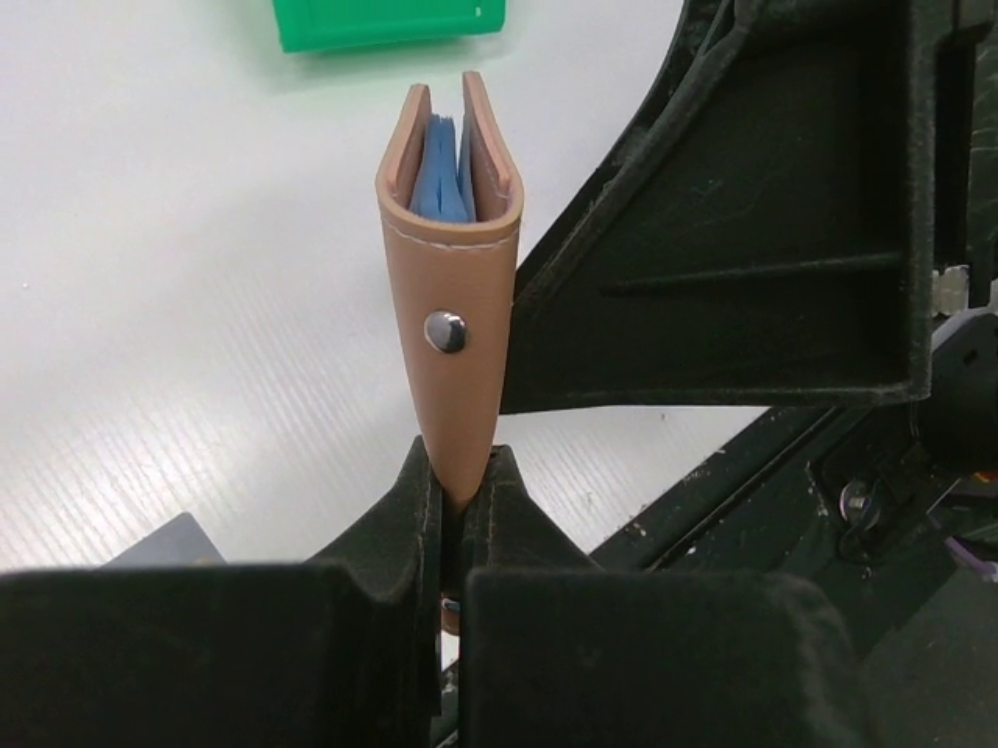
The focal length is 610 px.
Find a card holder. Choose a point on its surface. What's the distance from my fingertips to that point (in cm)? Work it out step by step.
Where the fingertips would meet: pixel (476, 458), depth ≈ 14.9 cm
Card holder: pixel (452, 209), depth ≈ 9.4 cm
Ahead = object depth − fingertip depth = 9.4 − 14.9 = -5.5 cm
Right of the fingertips ≈ -0.1 cm
Down from the fingertips ≈ -4.5 cm
Distance = √(ahead² + right² + down²) = √((-5.5)² + (-0.1)² + (-4.5)²) = 7.1 cm
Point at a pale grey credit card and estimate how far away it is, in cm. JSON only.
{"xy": [178, 544], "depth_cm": 27.6}
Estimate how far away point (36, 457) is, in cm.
26.6
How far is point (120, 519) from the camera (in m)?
0.271
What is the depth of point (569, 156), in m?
0.364
